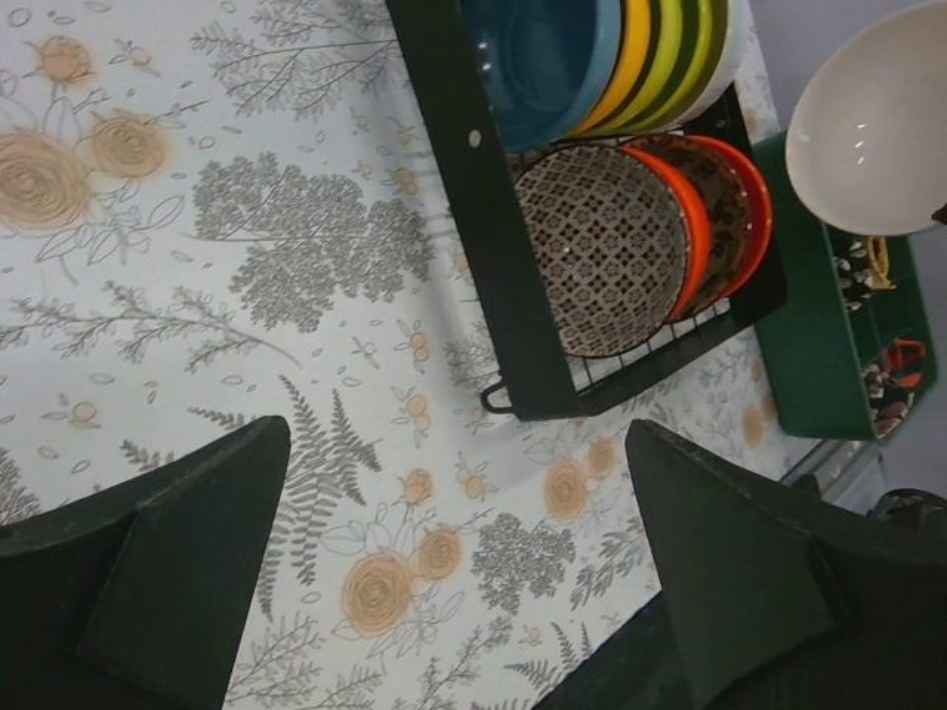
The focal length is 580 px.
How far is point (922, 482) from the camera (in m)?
0.699
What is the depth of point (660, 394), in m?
0.461
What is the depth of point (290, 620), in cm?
26.6
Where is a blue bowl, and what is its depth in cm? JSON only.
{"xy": [548, 52], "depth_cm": 32.4}
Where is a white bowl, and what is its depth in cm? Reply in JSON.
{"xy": [866, 141], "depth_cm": 35.9}
